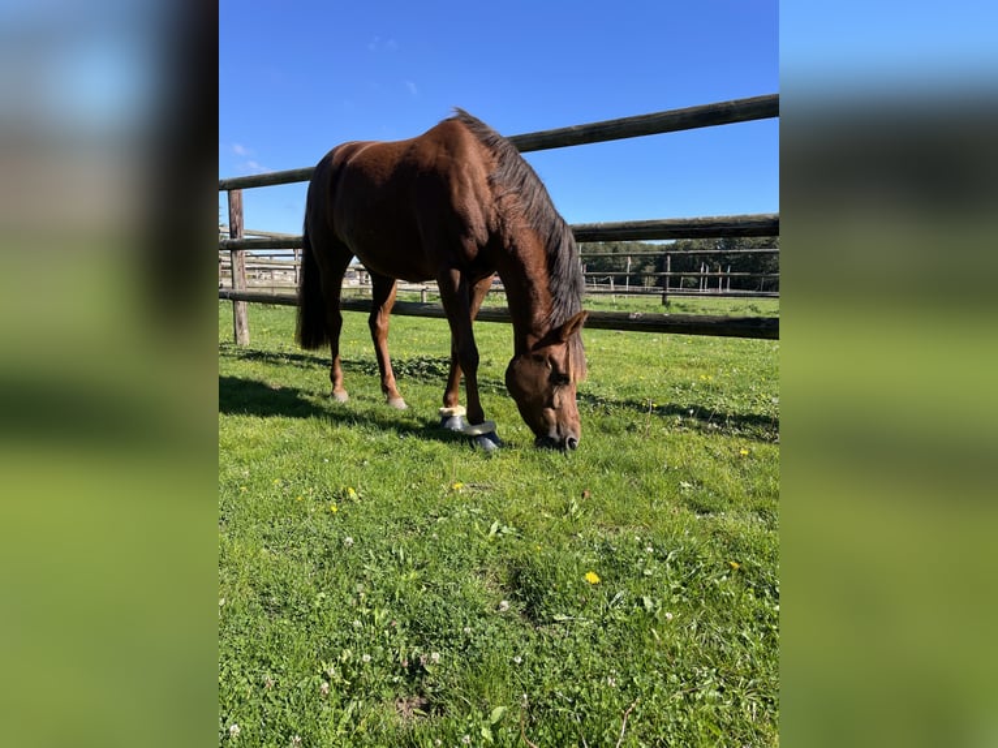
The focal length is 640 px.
Estimate how far from the lens the horse near x=460, y=249 is.
Answer: ~3.01 m
